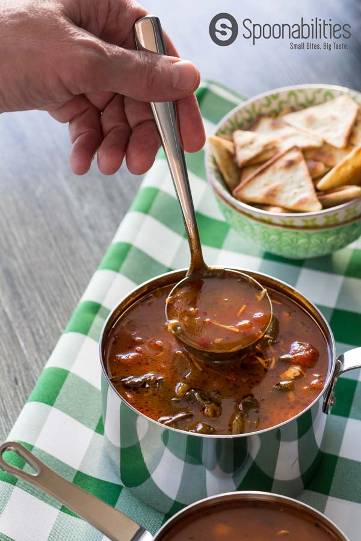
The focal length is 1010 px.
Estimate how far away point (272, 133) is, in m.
0.81
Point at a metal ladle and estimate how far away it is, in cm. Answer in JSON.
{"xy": [185, 198], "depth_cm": 65.8}
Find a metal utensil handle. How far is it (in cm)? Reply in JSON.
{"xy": [172, 139], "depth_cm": 65.3}
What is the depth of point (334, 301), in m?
0.75
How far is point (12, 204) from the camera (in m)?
0.88
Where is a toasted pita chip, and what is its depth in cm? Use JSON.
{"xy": [281, 184], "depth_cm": 75.6}
